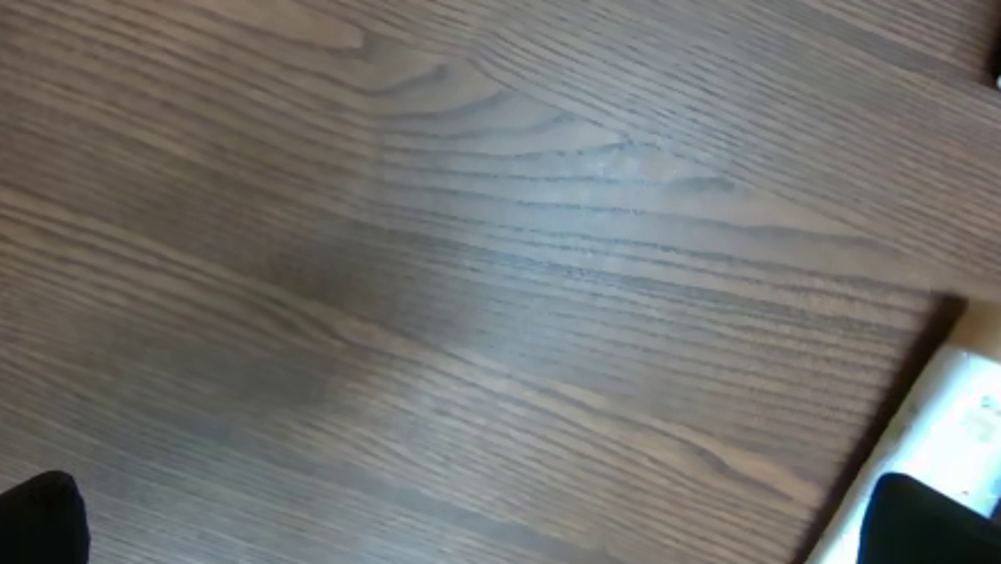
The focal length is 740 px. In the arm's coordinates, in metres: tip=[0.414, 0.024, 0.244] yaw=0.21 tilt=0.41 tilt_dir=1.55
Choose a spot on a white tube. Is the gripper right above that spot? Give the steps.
White tube: pixel (974, 410)
Going straight down, the gripper lands at: (403, 298)
Error right in the picture ≈ 0.265 m
Error up in the picture ≈ -0.049 m
Picture right, in the arm's axes = (cos(yaw), sin(yaw)) = (cos(0.21), sin(0.21)) = (0.978, 0.208)
Picture up, in the arm's axes = (-sin(yaw), cos(yaw)) = (-0.208, 0.978)
Move = error right × picture right + error up × picture up = 0.265 × (0.978, 0.208) + (-0.049) × (-0.208, 0.978) = (0.269, 0.007) m
Goal = tip + move = (0.414, 0.024) + (0.269, 0.007) = (0.683, 0.031) m
Length of the move = √(0.269² + 0.007²) = 0.269 m
Lined up (within 0.02 m)? 0.269 ≥ 0.02, so no
